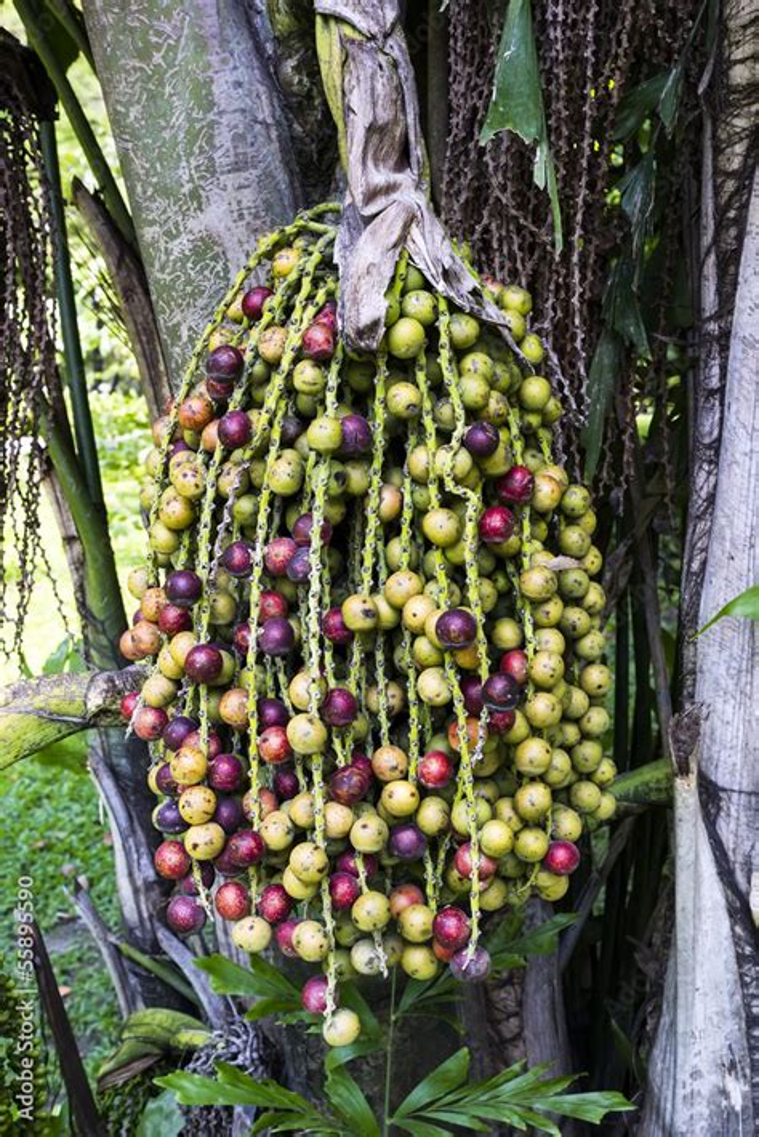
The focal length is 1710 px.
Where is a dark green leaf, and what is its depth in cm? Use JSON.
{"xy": [601, 394], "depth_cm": 117.6}
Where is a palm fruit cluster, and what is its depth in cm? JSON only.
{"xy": [365, 626], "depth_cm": 90.2}
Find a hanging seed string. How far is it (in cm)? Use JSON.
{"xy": [450, 665], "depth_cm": 89.4}
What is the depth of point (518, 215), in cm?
108.1
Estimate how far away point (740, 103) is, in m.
1.061
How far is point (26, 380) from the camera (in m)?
1.321
